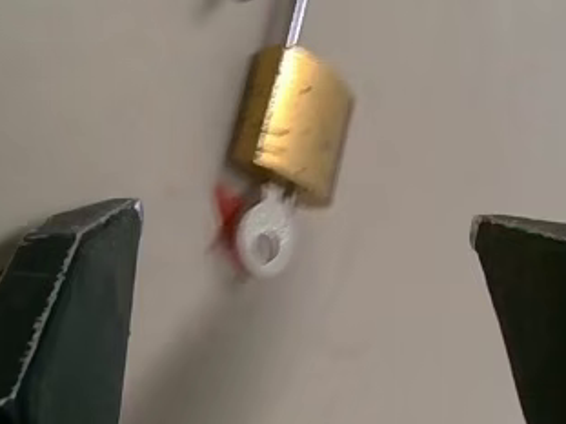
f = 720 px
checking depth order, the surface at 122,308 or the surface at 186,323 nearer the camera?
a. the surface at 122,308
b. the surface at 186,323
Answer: a.
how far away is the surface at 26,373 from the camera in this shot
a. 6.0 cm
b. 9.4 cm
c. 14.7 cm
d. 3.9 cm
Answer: a.
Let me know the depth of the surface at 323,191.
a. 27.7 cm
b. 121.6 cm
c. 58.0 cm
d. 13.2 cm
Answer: d.
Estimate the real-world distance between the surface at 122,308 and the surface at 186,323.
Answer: 2.9 cm
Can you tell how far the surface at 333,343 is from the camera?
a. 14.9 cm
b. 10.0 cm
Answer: a.
